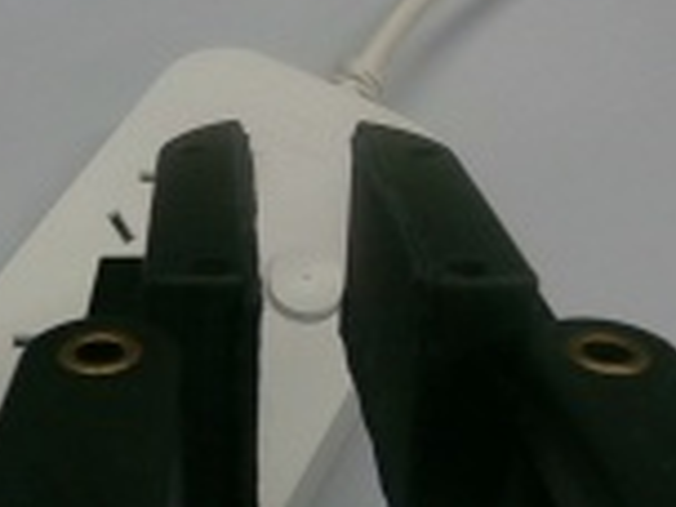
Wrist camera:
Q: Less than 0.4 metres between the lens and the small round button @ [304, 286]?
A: yep
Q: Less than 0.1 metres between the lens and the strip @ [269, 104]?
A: nope
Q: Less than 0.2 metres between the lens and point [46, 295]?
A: yep
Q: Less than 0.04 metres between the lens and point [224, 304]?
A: nope
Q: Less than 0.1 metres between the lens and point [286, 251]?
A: nope
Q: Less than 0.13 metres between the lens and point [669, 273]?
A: nope
